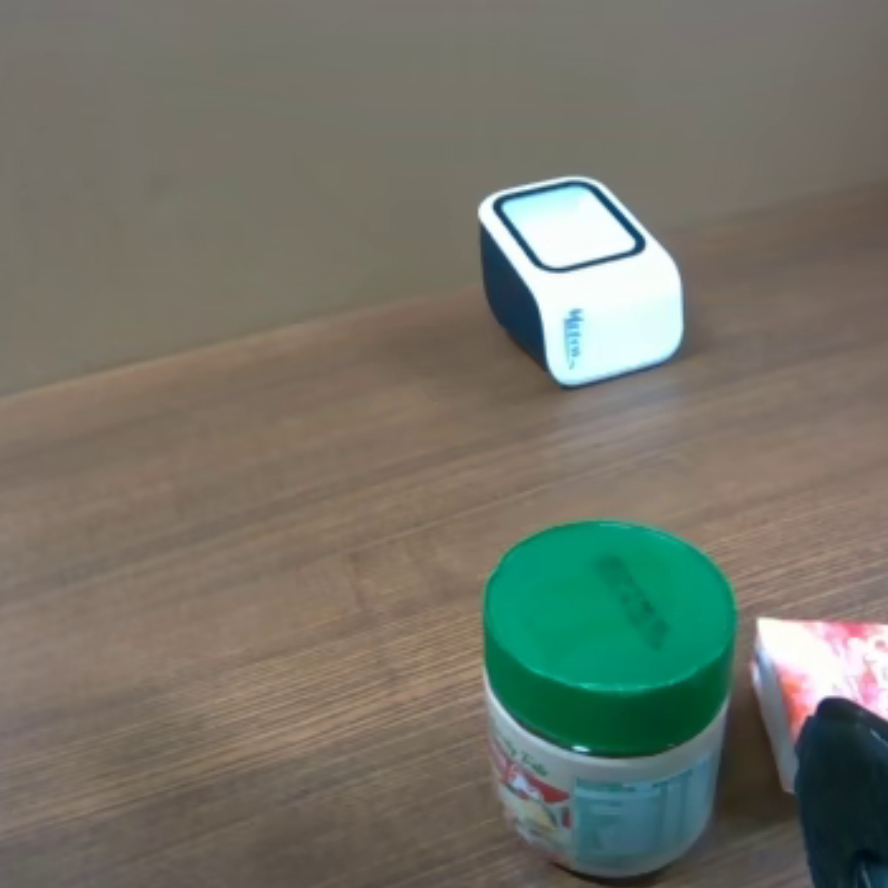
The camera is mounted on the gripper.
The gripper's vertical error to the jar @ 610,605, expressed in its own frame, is 5.6 cm down.
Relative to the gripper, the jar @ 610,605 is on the right.
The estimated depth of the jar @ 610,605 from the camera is 21.3 cm.
